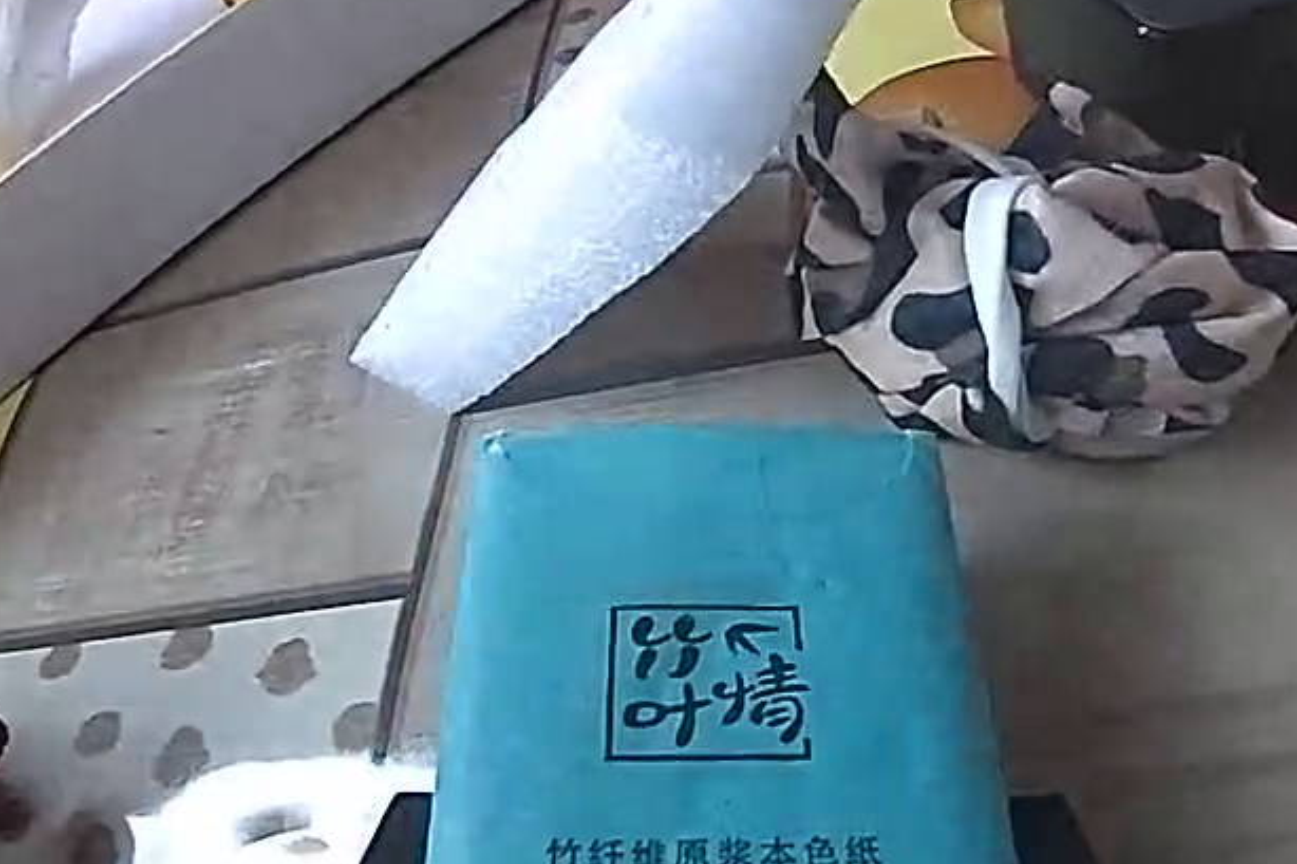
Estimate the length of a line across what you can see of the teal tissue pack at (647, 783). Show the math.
Actual span ≈ 4.7 cm
Opposite edges: (438, 783), (1002, 783)
Span in the image = 1002 - 438 = 564 px
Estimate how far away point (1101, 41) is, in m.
0.18
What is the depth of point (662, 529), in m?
0.12
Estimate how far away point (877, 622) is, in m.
0.12
